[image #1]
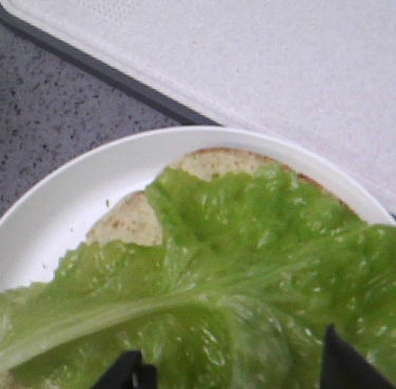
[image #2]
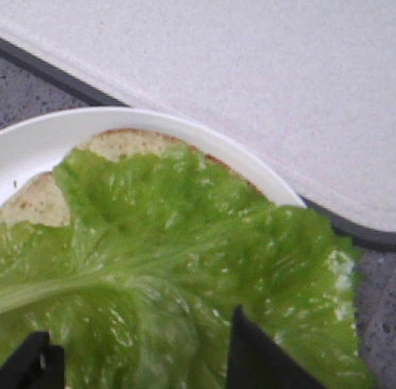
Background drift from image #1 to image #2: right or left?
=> left
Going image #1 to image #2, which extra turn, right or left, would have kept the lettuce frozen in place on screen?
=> left
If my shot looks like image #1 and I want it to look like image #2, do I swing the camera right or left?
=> right
